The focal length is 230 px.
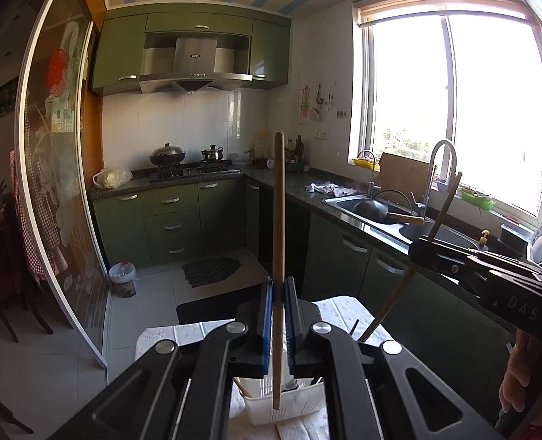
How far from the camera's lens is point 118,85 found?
4.143 feet

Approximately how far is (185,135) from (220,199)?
79.4 cm

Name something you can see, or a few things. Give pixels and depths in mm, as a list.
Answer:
- holder (286,406): 230 mm

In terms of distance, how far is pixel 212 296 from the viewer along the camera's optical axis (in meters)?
1.584

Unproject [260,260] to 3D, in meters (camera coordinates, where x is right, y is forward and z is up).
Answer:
(-0.087, 1.856, -0.334)

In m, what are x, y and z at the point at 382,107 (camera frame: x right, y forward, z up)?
(0.773, 1.304, 0.797)

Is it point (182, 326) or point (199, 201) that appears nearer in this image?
point (182, 326)

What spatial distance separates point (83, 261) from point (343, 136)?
2002mm

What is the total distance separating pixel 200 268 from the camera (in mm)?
1877

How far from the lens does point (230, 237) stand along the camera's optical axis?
2.001m

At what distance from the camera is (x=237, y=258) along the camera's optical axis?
2.058 metres

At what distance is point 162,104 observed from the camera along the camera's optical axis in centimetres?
175.8

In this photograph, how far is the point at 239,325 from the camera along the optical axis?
79mm

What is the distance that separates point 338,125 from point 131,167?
73.75 inches

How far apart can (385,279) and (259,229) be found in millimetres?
1144

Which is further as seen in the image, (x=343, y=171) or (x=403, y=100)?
(x=343, y=171)

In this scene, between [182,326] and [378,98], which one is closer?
[182,326]

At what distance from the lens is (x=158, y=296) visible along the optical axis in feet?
4.949
